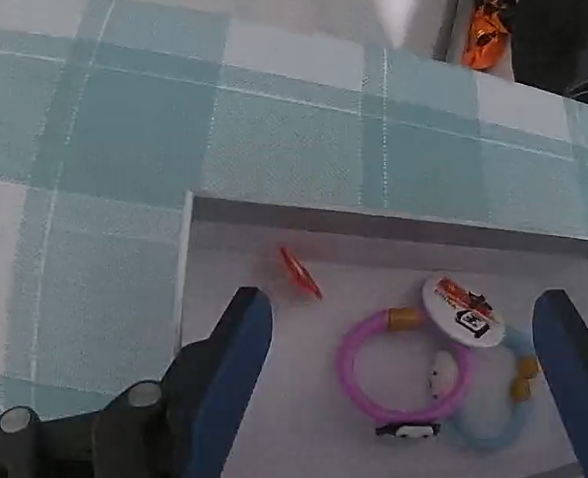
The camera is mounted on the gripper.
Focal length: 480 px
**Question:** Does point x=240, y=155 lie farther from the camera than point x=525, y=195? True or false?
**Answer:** false

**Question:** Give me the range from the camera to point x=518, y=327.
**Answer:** Roughly 20.9 centimetres.

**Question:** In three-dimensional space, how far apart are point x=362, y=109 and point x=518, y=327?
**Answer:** Around 13.0 centimetres.

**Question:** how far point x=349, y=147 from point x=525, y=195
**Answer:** 10.4 centimetres

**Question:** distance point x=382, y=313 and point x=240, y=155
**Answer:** Straight line: 8.8 centimetres.

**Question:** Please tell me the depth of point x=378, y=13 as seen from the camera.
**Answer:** That's 81.4 centimetres.

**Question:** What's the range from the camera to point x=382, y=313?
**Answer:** Maybe 18.5 centimetres.

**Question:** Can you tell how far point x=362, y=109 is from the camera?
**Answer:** It's roughly 22.3 centimetres from the lens.

